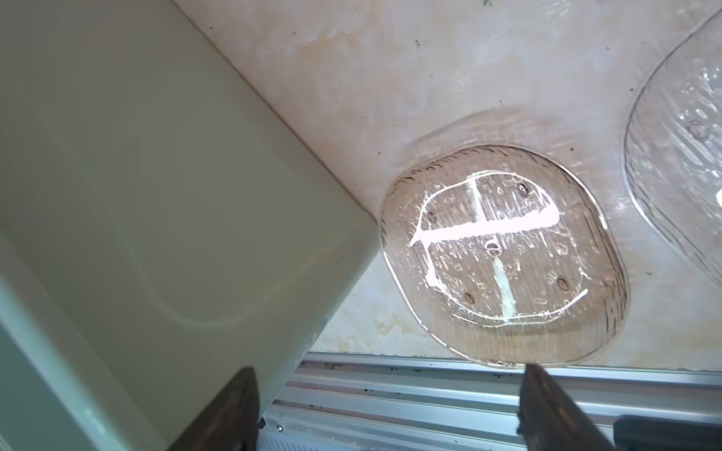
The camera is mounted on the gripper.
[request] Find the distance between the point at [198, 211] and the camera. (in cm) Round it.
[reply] 21cm
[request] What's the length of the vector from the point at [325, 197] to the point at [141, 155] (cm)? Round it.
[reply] 12cm
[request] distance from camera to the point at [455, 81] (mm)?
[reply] 215mm
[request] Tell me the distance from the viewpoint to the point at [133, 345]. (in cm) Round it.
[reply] 16cm
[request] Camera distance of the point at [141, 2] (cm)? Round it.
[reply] 28cm
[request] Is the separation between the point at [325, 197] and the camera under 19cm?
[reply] No
